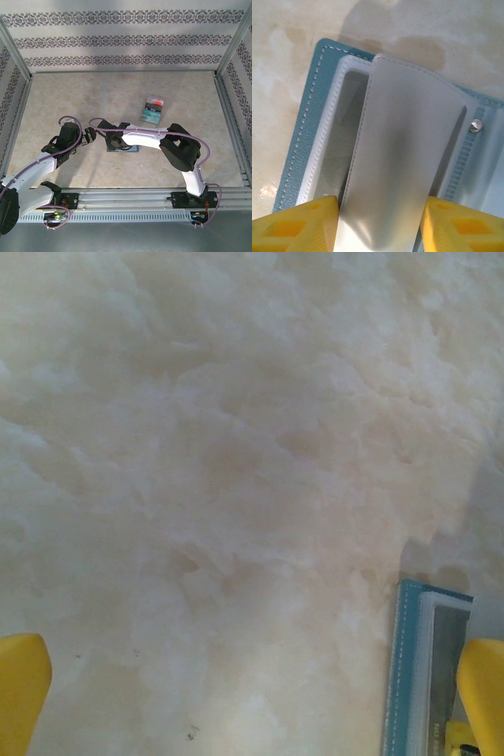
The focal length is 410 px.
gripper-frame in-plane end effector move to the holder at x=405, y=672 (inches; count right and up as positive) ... (2.9, -3.5)
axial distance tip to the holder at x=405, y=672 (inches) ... 3.0
